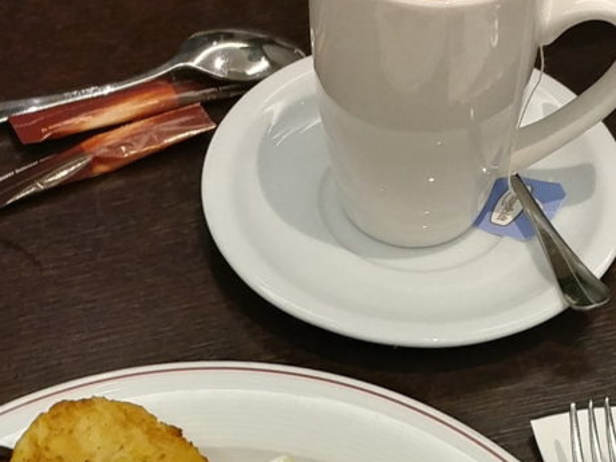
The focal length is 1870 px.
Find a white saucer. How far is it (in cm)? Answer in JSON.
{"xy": [371, 273], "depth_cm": 64.2}
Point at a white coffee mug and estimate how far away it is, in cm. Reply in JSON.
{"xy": [446, 54], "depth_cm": 58.0}
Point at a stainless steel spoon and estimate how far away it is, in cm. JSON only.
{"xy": [192, 58], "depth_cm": 71.5}
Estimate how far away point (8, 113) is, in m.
0.698
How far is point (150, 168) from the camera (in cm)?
69.7
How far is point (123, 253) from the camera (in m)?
0.670
